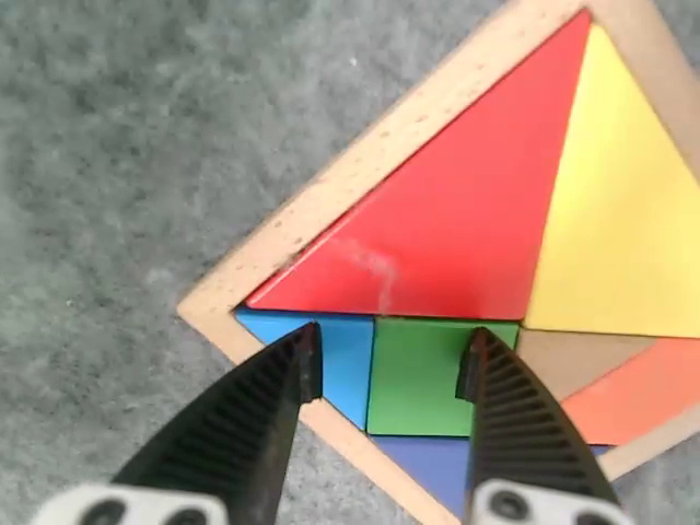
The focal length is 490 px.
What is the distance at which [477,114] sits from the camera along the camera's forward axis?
107mm

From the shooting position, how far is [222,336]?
13.1 centimetres

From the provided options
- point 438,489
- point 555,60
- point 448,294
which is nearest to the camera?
point 555,60

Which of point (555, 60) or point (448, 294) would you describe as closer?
point (555, 60)

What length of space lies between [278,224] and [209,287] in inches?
1.00

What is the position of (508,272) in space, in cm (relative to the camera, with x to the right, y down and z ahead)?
(3.6, 0.2, 12.1)

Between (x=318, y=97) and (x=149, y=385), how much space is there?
95mm

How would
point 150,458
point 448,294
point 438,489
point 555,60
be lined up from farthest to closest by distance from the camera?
1. point 438,489
2. point 448,294
3. point 555,60
4. point 150,458

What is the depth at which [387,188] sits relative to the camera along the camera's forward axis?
0.373 feet

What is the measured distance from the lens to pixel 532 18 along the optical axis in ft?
0.328

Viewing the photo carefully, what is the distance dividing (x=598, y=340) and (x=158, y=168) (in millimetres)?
120

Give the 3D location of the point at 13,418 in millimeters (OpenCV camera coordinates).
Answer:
(-104, 47, 148)

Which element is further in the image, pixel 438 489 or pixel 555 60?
pixel 438 489

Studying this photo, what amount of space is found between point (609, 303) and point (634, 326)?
0.033 feet

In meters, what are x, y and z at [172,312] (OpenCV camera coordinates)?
(-0.052, 0.014, 0.136)

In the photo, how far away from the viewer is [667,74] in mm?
103

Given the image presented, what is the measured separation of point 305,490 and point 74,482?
7.3cm

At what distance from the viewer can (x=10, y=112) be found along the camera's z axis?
0.385 feet

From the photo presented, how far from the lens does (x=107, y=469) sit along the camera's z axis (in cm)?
15.4

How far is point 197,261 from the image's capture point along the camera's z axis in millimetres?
132

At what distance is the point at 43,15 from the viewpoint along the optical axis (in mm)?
110

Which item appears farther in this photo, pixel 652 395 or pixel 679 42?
pixel 652 395

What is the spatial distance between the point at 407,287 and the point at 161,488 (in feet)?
0.226
